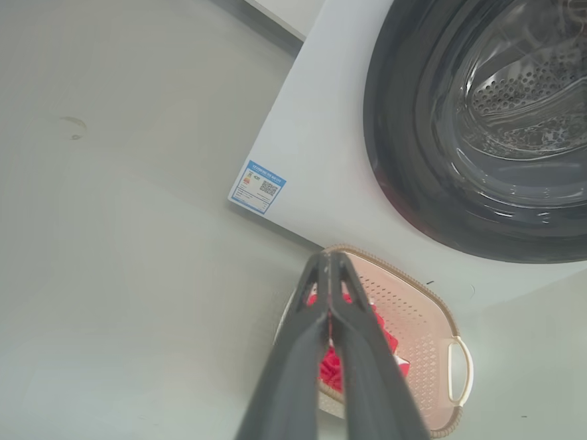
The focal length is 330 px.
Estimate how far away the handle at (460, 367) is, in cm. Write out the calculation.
True span ≈ 11.3 cm
Opposite edges: (460, 338), (460, 406)
Span in the image = 406 - 338 = 68 px
Depth = focal length * true span / span in the image = 330 * 11.3 / 68 = 54.8 cm
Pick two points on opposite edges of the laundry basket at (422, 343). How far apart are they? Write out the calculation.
True span ≈ 28.0 cm
Opposite edges: (372, 255), (462, 412)
Span in the image = sqrt((462 - 372)^2 + (412 - 255)^2) = 181 px
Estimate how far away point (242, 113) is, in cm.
82.5
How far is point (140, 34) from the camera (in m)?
0.781
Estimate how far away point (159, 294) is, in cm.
50.7
